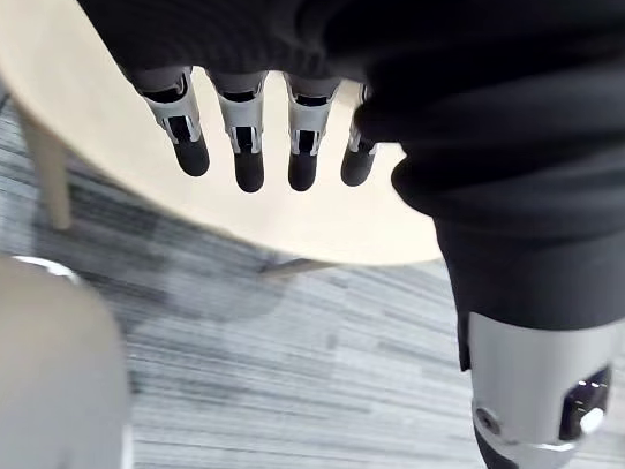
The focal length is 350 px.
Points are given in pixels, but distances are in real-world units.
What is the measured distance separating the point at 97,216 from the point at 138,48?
542mm

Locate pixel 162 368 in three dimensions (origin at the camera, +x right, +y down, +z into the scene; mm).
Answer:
(-232, 206, 545)

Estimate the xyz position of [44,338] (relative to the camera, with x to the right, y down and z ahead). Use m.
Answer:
(-0.111, 0.043, 0.147)

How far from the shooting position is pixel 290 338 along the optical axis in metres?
0.645

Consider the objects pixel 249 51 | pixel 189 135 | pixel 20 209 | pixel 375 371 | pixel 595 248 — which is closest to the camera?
pixel 595 248

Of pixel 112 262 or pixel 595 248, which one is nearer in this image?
pixel 595 248

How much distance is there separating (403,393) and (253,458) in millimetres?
332

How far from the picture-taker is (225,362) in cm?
58.7

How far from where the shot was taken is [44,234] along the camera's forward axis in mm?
502

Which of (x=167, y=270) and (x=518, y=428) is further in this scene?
(x=167, y=270)

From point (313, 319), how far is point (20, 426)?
22.07 inches

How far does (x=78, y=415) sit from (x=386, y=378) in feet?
2.171

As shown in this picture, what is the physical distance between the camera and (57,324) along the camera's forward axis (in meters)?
0.158

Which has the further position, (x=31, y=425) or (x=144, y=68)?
(x=31, y=425)

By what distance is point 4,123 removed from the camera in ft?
1.638

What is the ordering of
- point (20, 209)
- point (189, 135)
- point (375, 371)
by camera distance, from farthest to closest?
point (375, 371) → point (20, 209) → point (189, 135)

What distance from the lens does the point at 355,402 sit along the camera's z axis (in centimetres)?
68.8

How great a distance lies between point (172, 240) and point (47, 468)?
464mm

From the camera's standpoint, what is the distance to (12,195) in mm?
491

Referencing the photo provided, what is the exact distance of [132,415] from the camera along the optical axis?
51.8 centimetres

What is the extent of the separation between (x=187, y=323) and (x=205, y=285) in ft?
0.217

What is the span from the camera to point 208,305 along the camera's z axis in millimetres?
589

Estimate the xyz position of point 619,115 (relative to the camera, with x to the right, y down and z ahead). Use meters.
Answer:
(0.038, -0.015, 0.042)
